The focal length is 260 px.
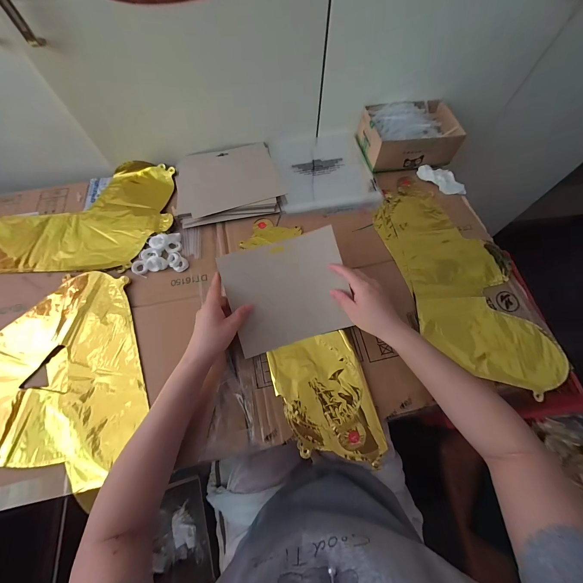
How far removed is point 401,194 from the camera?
1.800 feet

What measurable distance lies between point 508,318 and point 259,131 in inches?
26.54

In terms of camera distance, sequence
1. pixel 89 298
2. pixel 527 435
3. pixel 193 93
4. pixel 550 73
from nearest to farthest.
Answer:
pixel 527 435
pixel 89 298
pixel 193 93
pixel 550 73

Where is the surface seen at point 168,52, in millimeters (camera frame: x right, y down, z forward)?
(-237, -459, 499)

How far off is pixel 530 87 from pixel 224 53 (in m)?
0.994

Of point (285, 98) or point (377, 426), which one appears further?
point (285, 98)

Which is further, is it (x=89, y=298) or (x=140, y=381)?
(x=89, y=298)

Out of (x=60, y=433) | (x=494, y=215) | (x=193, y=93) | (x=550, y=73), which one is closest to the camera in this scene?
(x=60, y=433)

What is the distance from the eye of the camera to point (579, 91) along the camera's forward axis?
2.544 ft

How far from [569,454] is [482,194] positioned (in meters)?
0.976

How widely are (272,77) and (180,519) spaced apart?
1.177 m

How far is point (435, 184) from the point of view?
550 millimetres

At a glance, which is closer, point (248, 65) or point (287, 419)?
point (287, 419)

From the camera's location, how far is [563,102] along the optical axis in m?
0.810

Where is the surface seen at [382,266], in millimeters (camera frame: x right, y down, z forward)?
(169, -46, 484)

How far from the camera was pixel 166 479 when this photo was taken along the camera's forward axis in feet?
1.068

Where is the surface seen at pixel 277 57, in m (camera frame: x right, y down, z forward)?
(-0.030, -0.511, 0.567)

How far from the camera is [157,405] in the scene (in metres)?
0.324

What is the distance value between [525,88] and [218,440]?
4.440 ft

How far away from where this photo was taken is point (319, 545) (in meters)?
0.279

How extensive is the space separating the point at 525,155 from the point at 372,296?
1085 millimetres

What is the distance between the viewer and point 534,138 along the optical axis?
2.993 feet

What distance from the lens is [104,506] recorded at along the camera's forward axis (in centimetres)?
28.3
